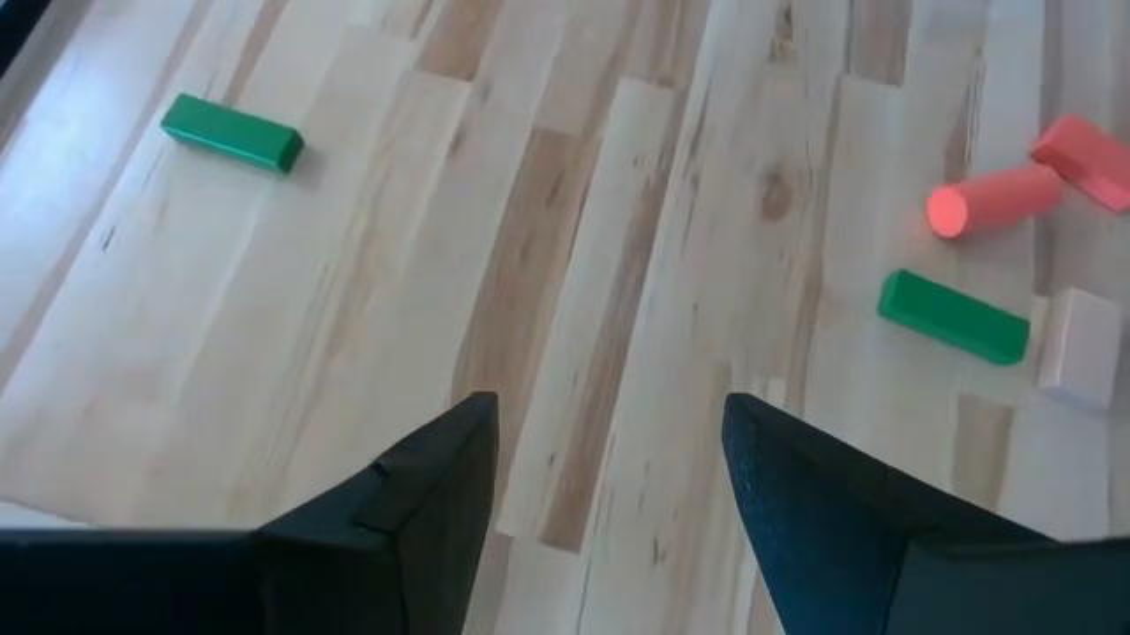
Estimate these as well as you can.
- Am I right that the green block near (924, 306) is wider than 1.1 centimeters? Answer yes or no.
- Yes
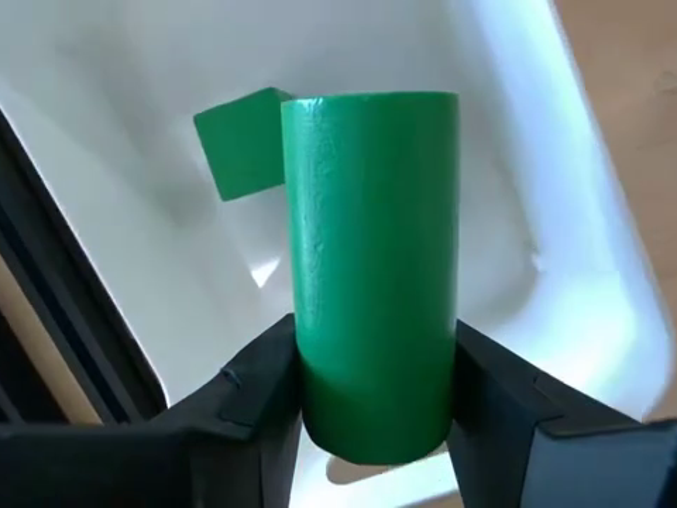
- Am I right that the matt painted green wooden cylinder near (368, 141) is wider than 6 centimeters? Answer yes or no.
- No
